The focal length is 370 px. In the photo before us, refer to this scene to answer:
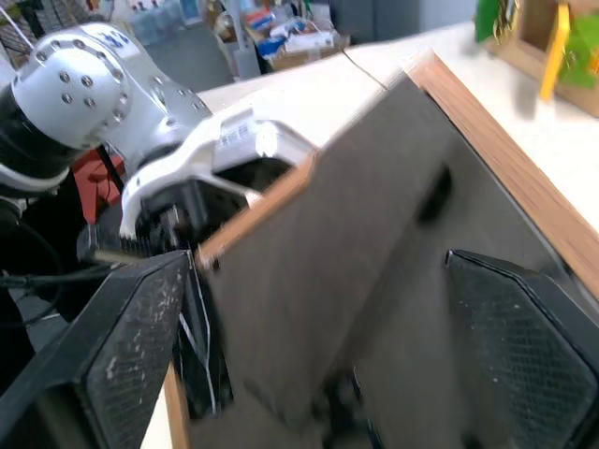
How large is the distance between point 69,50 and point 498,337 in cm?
22.7

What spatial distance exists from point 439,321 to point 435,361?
12 millimetres

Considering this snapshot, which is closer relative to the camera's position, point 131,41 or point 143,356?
point 143,356

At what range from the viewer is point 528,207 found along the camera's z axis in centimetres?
9.5

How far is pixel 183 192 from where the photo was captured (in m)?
0.18

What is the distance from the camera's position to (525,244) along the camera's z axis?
0.09m

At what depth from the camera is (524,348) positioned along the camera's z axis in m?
0.07

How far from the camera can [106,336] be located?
60mm

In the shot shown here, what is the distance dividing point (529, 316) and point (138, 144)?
0.688 ft

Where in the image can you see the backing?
(373,262)

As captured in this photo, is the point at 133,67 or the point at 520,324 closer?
the point at 520,324

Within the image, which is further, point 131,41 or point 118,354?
point 131,41

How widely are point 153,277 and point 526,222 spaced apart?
3.61 inches

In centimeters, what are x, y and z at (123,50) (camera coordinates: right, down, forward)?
(-9.9, -10.1, 21.1)

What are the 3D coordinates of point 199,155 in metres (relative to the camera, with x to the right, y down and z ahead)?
(-0.045, -0.032, 0.175)

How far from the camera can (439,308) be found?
0.10m

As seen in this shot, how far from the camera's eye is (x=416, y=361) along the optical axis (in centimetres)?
10.8

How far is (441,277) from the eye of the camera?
10.0 centimetres
